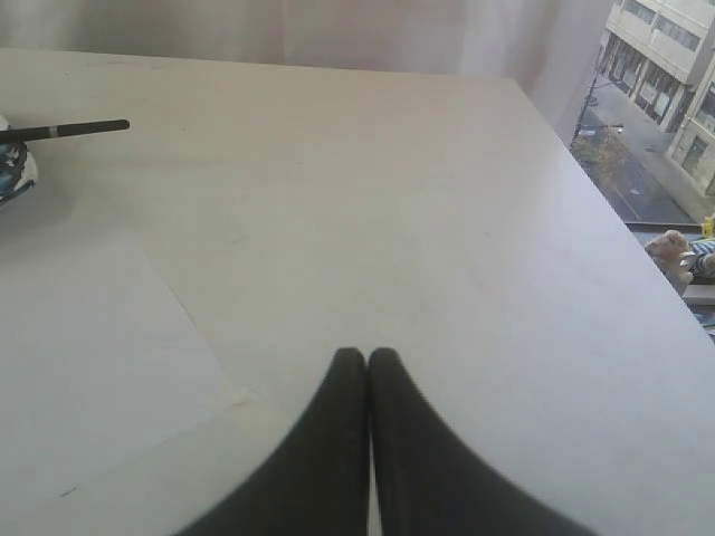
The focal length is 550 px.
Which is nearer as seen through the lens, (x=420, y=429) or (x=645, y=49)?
(x=420, y=429)

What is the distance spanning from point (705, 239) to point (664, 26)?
159.9cm

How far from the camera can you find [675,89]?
2.577m

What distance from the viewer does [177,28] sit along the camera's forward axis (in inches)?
29.12

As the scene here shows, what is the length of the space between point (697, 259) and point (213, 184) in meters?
1.414

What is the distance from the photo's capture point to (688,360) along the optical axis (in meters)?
0.338

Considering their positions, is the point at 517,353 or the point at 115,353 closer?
the point at 115,353

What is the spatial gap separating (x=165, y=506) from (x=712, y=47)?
2880mm

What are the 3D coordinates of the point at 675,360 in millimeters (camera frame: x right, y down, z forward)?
(194, 70, 337)

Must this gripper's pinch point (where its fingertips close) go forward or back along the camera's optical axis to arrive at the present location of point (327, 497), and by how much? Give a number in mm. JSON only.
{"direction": "back", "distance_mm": 53}

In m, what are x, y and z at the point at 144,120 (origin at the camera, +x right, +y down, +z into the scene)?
(-0.207, -0.123, 0.543)

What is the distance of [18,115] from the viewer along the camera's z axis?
52.8 centimetres

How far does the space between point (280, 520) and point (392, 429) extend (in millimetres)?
26

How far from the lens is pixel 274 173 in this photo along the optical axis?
1.576ft

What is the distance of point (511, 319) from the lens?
0.354 meters

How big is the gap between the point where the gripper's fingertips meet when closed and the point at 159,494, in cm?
17.1

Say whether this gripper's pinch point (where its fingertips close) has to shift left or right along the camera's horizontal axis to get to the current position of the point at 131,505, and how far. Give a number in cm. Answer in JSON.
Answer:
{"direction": "left", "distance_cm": 9.9}

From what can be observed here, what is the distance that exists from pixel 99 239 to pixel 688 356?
393 millimetres

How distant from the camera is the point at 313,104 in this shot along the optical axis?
60.6cm

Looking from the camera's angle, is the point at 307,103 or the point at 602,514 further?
the point at 307,103

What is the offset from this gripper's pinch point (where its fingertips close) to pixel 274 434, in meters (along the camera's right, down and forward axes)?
(-0.042, 0.060, 0.153)

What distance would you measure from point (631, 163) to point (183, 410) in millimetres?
2267

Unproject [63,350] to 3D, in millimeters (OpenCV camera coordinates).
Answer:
(-162, 58, 306)

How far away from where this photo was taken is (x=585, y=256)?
41.9 cm

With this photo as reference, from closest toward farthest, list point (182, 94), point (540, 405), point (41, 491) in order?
point (41, 491) < point (540, 405) < point (182, 94)

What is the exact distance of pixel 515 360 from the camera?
327mm

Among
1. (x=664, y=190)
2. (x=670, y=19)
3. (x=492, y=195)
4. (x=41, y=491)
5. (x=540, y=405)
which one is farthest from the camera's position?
(x=670, y=19)
